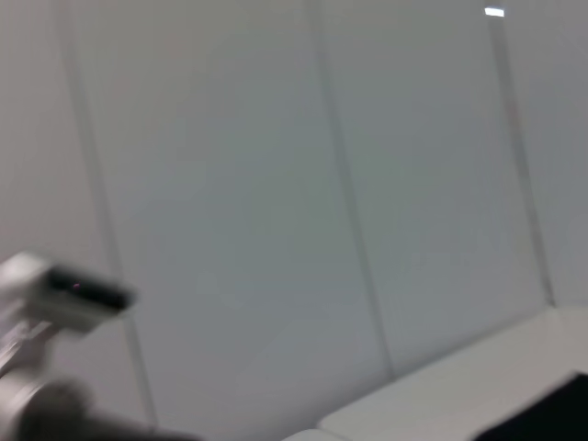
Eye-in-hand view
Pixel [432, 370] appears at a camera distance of 0.93 m.
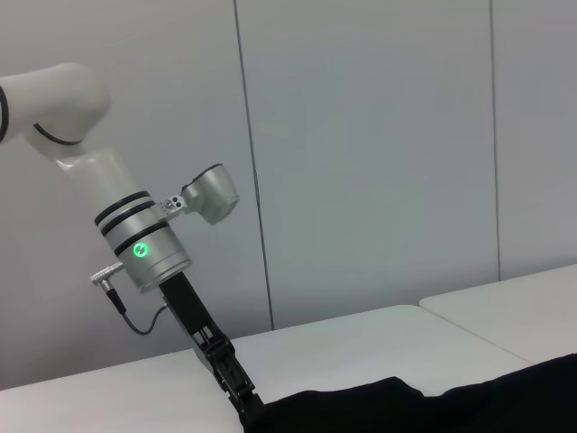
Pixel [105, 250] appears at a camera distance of 0.77 m.
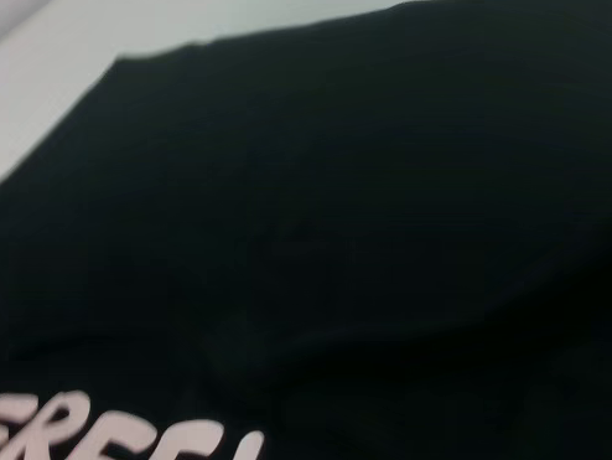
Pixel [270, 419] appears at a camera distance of 0.31 m.
